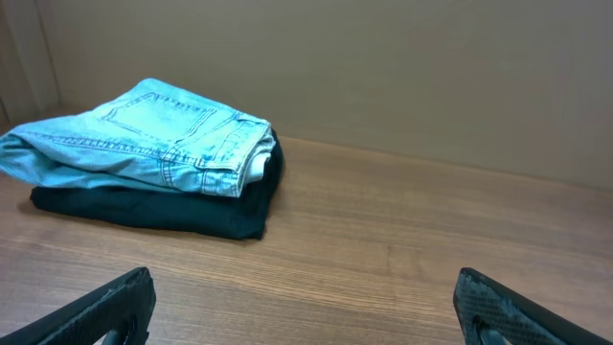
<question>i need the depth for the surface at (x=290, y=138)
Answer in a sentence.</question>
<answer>From the lens, the surface at (x=290, y=138) is about 62.2 cm away.</answer>
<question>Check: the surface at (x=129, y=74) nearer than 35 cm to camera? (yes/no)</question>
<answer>no</answer>
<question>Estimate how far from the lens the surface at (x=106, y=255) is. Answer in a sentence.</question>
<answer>The photo places the surface at (x=106, y=255) at a depth of 30.7 cm.</answer>
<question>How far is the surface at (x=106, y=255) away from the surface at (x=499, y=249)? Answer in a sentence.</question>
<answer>The Euclidean distance from the surface at (x=106, y=255) to the surface at (x=499, y=249) measures 46.3 cm.</answer>
